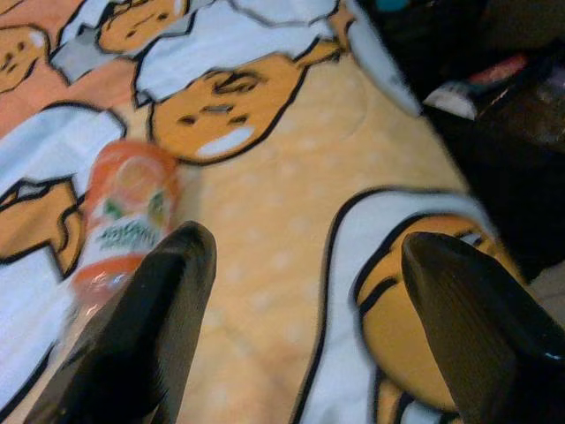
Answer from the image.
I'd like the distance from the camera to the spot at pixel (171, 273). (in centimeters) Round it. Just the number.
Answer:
7
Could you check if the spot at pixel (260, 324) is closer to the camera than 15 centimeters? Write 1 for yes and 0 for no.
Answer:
0
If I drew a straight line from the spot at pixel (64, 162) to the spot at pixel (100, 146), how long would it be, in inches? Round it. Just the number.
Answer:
1
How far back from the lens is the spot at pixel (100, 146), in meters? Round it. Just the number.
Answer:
0.28
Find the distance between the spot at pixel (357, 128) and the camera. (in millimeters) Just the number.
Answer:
274
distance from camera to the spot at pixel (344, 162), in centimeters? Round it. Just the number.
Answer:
25
